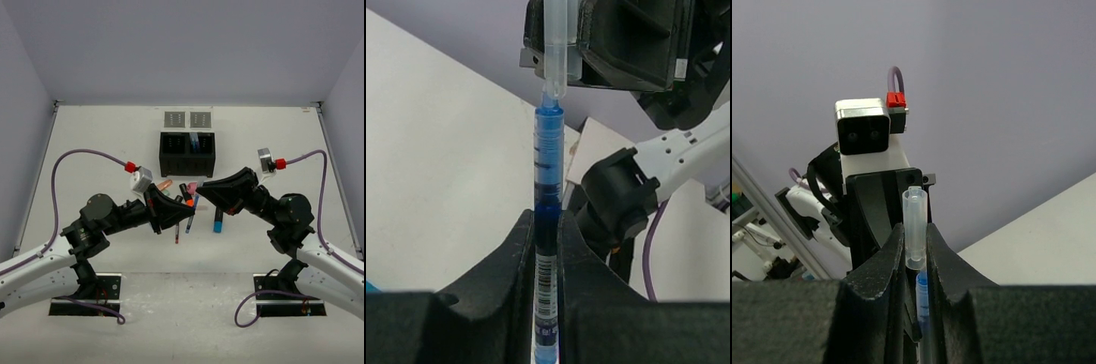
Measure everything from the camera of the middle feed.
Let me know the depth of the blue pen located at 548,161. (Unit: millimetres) 134 millimetres.
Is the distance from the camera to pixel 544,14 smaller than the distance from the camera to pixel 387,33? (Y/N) Y.
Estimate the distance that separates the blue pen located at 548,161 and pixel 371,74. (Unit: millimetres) 558 millimetres.
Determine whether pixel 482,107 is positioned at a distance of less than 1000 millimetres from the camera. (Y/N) Y.
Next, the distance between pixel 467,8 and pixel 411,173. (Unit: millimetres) 343 millimetres.
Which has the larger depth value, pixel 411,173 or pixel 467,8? Pixel 467,8.
